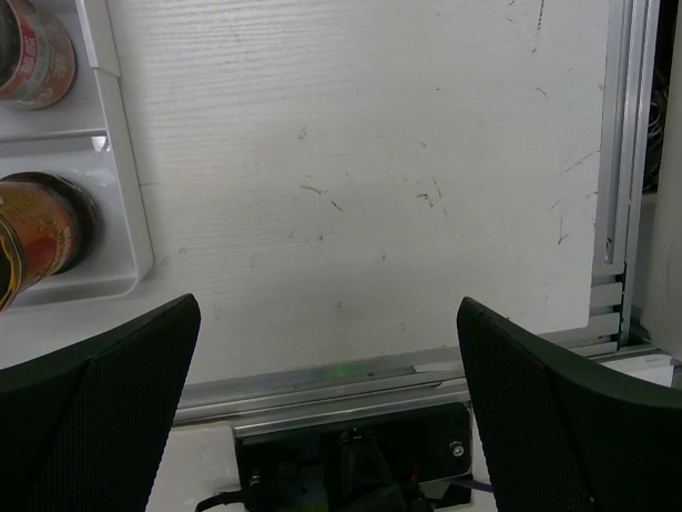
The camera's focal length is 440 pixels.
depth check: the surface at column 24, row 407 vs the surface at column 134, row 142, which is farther The surface at column 134, row 142.
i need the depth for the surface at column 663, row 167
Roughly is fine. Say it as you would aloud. Four hundred millimetres.
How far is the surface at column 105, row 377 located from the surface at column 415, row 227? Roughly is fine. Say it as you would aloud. Two hundred sixty-eight millimetres.
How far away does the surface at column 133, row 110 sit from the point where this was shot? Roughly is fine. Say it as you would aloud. Two hundred eighty-eight millimetres.
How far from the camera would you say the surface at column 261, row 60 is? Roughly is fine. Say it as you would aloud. Two hundred ninety-two millimetres.
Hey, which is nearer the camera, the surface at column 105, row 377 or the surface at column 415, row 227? The surface at column 105, row 377.
